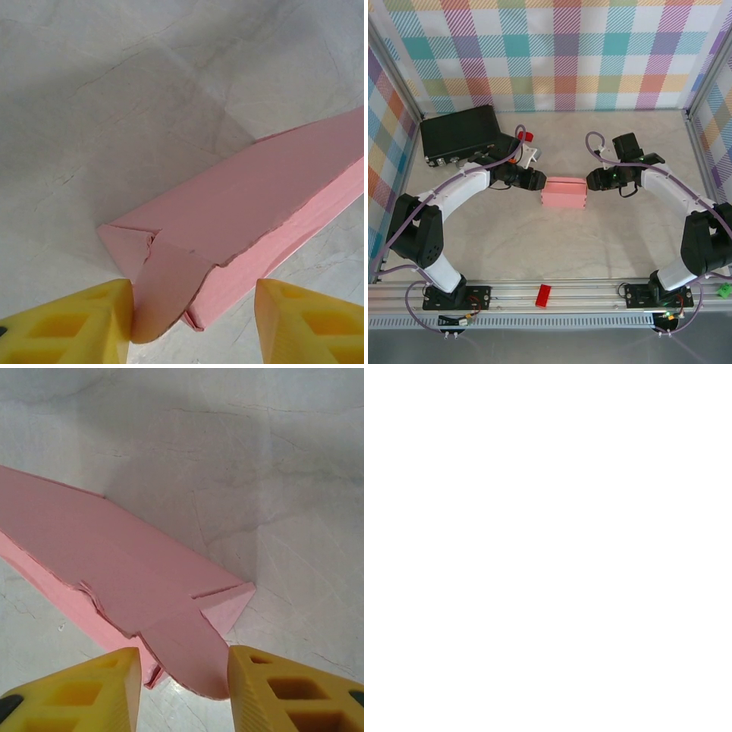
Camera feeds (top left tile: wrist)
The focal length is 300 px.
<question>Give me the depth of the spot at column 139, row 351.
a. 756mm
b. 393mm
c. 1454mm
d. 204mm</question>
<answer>d</answer>
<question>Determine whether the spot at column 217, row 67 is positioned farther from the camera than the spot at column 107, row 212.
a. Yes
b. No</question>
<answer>a</answer>
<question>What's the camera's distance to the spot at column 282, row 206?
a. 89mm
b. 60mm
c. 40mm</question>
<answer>a</answer>
